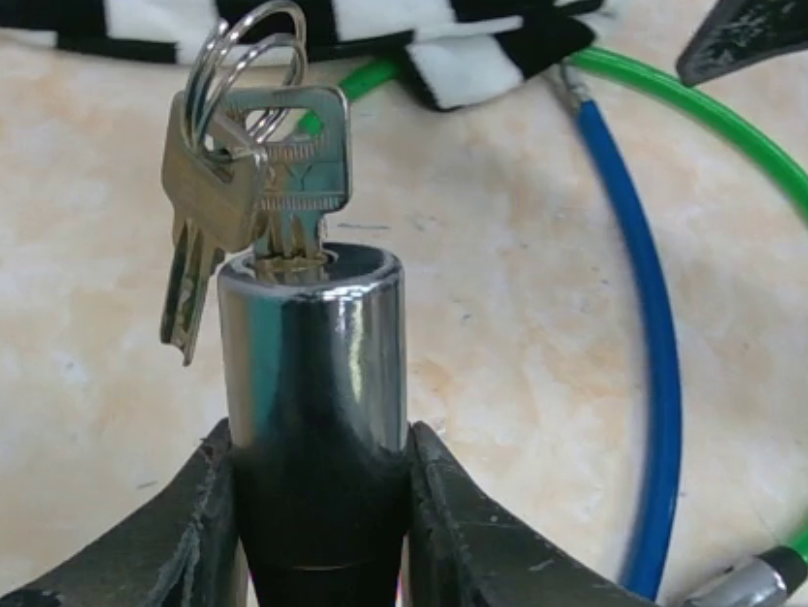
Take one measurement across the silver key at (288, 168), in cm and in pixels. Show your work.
Physical size ≈ 2.2 cm
Endpoints: (286, 88), (292, 261)
Size in the image = sqrt((292 - 286)^2 + (261 - 88)^2) = 173 px
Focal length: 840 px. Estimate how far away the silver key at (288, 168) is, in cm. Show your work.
Distance = focal length * physical size / size in the image = 840 * 2.2 / 173 = 10.7 cm
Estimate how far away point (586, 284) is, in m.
0.40
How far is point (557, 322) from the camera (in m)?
0.38
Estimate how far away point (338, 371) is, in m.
0.10
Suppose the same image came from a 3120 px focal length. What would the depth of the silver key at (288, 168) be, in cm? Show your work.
Distance = focal length * physical size / size in the image = 3120 * 2.2 / 173 = 39.7 cm
